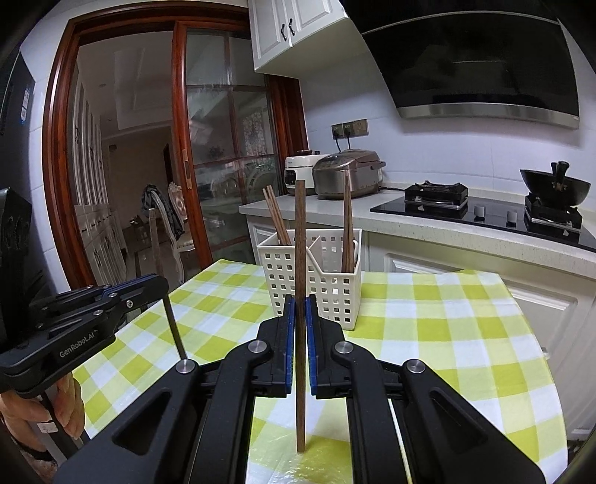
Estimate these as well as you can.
Q: How far does the upright brown chopstick at (300, 238) lie from the point of view of this shot in m? Reply in plain English. Write 'unknown' for anything that's not in the picture.
A: Looks like 0.124 meters.
Q: Looking at this photo, what's the depth of the spot at pixel (428, 129) in m? Reply in plain English.
A: Estimated at 0.874 meters.
Q: Which of the spot at pixel (287, 263) or the spot at pixel (438, 214) is the shorter distance from the camera? Reply in plain English.
A: Should be the spot at pixel (287, 263).
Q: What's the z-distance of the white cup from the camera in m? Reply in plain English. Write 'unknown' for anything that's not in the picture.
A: unknown
Q: Need depth of the white perforated utensil basket from the camera. Use m. Reply in plain English. Write 'unknown' for anything that's not in the picture.
A: Its depth is about 0.333 meters.
